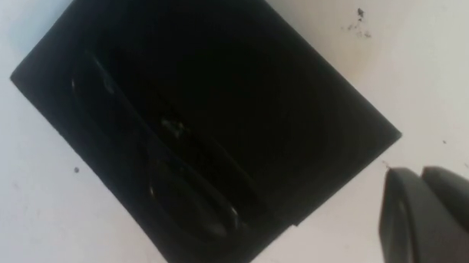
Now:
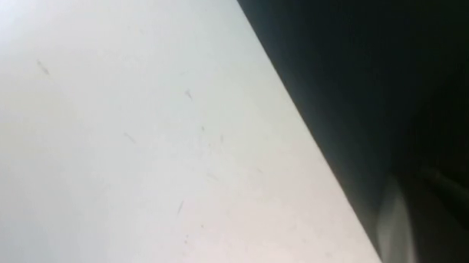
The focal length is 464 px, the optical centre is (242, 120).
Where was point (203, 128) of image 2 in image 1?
[26, 209]
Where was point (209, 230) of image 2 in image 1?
out of view
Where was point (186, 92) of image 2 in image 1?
[15, 186]
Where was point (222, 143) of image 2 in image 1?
[39, 217]
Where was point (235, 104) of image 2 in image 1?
[47, 189]
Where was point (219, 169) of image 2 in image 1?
[38, 236]
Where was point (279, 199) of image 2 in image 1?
[78, 249]
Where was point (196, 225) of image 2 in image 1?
out of view
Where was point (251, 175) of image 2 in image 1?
[59, 235]
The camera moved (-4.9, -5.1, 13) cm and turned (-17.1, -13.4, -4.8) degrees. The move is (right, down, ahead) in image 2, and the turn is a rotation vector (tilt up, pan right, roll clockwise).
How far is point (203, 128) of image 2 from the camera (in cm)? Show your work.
Same point in image 1: (26, 209)
Lens distortion: small
With the camera's turn undone = (26, 209) rotated by (17.1, 13.4, 4.8) degrees = (148, 55)
Shift in y = 55 - 128 = -73 px
Pixels from centre = 55 - 120 = -65 px
Depth = (focal length × move down - pixels from centre × move ahead) / shift = (464 × (-5.1) - (-65) × 13) / (-73) = (-2366.4 - (-845)) / (-73) = -1521.4 / (-73) = 20.8 cm
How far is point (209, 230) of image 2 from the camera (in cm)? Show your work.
Same point in image 1: out of view, so can't triangulate
Depth ≈ 21.6 cm
